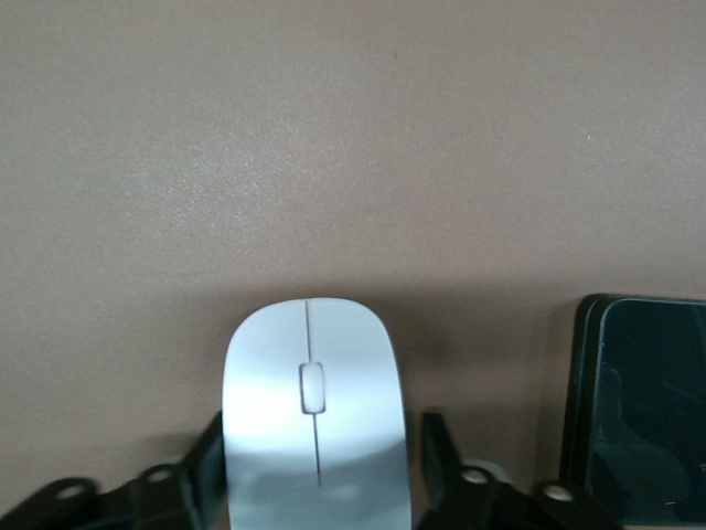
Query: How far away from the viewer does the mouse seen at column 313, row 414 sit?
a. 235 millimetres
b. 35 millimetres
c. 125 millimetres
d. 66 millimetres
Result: c. 125 millimetres
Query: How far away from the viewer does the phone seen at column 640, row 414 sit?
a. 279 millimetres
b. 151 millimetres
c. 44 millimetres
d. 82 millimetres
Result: b. 151 millimetres
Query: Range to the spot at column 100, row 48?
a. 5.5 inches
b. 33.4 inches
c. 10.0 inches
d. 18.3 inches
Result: a. 5.5 inches
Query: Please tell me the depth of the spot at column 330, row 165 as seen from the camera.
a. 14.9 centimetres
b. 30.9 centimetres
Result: a. 14.9 centimetres
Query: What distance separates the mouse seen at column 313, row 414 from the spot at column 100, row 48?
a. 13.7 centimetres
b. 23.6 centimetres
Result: a. 13.7 centimetres
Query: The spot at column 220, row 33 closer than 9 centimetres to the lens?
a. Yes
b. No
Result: b. No
